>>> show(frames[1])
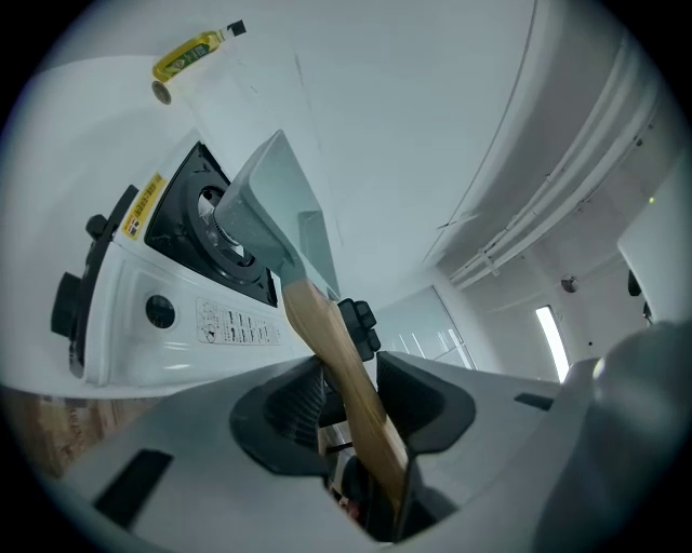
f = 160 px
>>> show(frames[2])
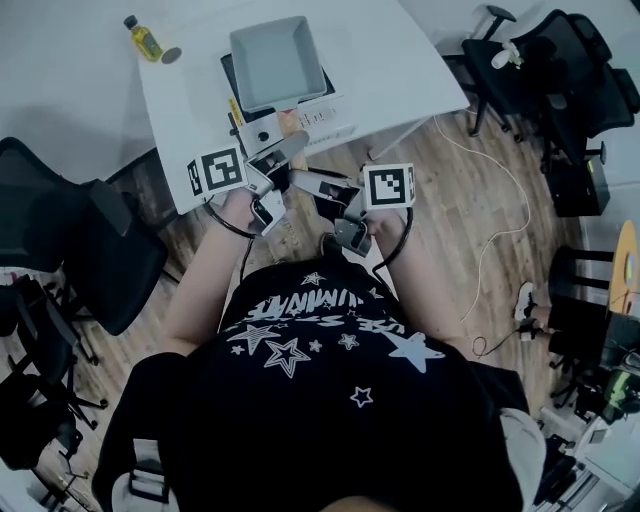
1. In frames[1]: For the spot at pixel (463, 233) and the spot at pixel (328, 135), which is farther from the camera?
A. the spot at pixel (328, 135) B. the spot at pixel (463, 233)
B
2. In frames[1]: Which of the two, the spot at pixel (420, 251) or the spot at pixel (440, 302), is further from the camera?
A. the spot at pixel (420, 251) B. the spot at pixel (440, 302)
B
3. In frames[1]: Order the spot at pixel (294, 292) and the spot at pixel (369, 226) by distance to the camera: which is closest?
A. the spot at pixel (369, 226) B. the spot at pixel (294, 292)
B
